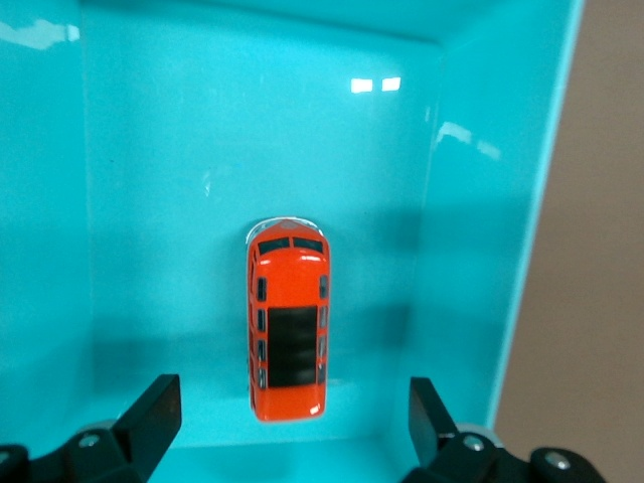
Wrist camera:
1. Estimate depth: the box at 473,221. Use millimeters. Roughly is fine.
~216 millimeters
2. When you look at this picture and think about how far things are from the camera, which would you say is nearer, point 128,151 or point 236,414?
point 128,151
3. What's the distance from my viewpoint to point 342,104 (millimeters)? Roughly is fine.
~245 millimeters
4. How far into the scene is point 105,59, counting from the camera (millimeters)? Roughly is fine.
~214 millimeters
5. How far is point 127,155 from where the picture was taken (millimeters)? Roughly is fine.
~227 millimeters
